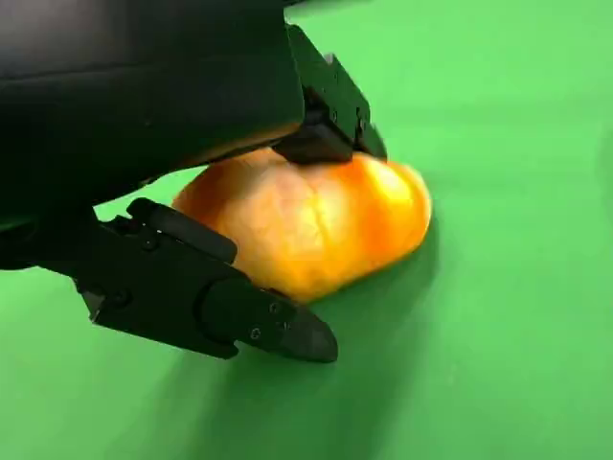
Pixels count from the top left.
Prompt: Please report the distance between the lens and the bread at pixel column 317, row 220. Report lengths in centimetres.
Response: I'd estimate 12.8 centimetres.

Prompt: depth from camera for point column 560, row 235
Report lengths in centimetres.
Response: It's about 13.8 centimetres away.

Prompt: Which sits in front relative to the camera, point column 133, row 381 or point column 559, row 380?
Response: Point column 559, row 380, it seems.

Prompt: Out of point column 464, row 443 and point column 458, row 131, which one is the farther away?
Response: It would be point column 458, row 131.

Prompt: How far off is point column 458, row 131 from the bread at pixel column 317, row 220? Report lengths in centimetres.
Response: roughly 12.4 centimetres

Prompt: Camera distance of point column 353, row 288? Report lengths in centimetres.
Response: Maybe 15.6 centimetres.

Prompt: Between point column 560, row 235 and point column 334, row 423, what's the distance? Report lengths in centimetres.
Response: Just about 10.6 centimetres.

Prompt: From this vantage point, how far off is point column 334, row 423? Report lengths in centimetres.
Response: 12.2 centimetres or so.

